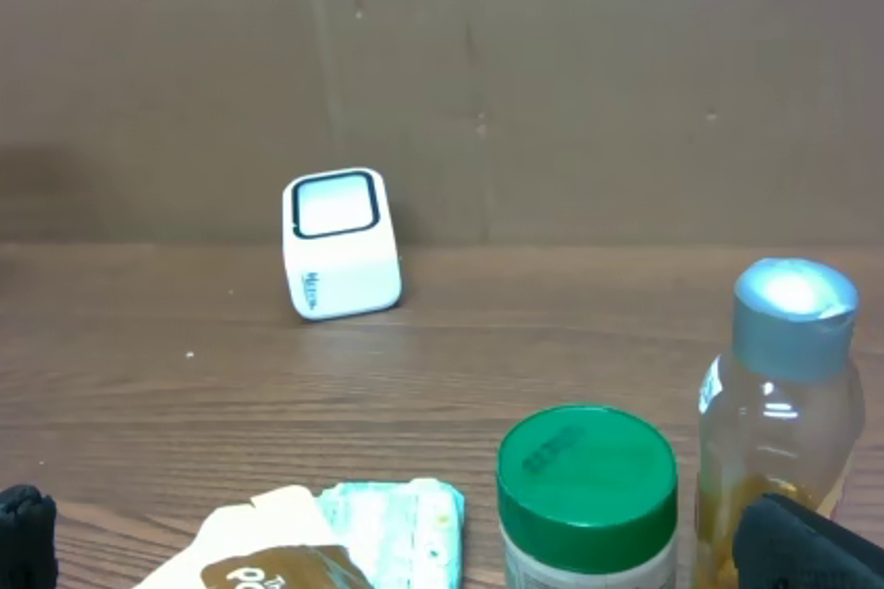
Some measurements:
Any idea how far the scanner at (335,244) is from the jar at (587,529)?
~35.4 cm

